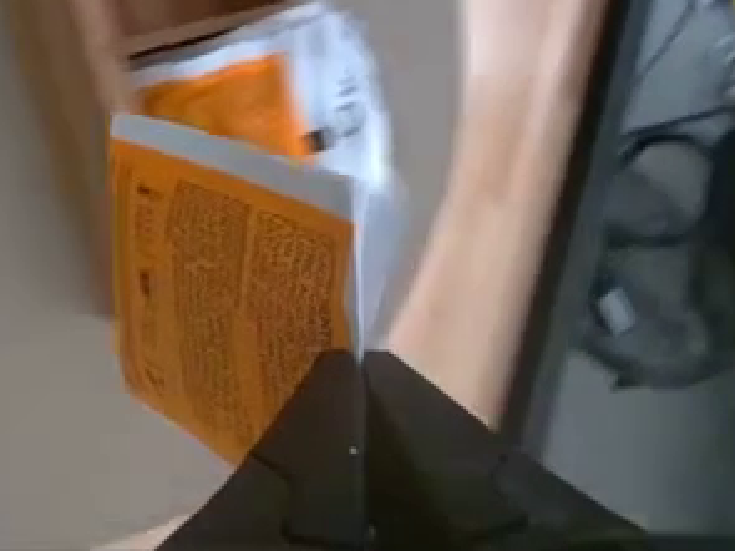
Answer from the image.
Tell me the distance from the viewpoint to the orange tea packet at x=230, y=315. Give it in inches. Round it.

I'd say 5 in.

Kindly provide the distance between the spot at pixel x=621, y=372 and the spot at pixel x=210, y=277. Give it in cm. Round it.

Just about 139 cm.

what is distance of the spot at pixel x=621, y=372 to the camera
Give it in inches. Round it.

It's about 56 in away.

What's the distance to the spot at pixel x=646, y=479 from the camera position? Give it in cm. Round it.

Estimated at 231 cm.

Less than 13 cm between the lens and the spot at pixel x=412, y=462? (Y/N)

Y

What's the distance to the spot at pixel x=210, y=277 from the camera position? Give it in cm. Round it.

The spot at pixel x=210, y=277 sits about 13 cm away.

